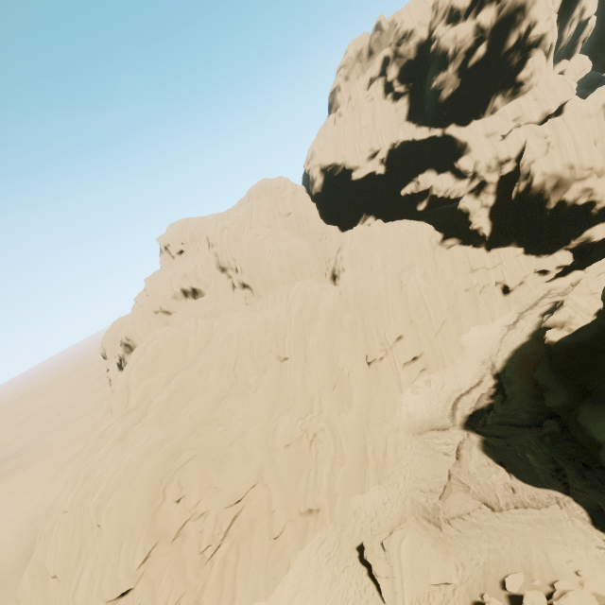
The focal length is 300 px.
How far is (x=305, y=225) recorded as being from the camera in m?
50.7

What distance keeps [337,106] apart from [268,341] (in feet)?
153

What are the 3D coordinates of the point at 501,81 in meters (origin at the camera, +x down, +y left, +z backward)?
(-24.95, -22.49, -34.19)

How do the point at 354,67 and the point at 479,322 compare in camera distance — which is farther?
the point at 354,67

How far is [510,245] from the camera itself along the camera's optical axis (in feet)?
120

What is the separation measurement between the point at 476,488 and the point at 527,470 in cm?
327

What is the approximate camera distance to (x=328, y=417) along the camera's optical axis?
24.6 meters

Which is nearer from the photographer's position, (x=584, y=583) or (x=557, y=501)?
(x=584, y=583)

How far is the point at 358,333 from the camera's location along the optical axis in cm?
3052

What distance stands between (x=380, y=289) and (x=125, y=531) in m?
27.1

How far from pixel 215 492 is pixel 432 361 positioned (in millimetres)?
22852

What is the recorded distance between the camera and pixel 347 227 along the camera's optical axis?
5338cm

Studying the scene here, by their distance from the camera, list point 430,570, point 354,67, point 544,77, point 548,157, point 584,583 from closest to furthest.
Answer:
point 584,583, point 430,570, point 548,157, point 544,77, point 354,67

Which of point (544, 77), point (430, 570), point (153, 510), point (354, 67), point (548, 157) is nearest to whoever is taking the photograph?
point (430, 570)

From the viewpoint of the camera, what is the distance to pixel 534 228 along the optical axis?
1406 inches

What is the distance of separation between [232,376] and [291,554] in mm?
13312

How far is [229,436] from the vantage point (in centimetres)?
2216

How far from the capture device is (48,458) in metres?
47.8

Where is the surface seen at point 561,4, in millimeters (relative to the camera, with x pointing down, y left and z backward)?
(-32259, -27964, -32719)

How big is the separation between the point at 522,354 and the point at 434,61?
36385 mm

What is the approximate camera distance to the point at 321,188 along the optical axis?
51375 millimetres

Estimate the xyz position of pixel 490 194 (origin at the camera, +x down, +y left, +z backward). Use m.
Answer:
(-12.65, -21.92, -35.34)

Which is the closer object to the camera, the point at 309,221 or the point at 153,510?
the point at 153,510
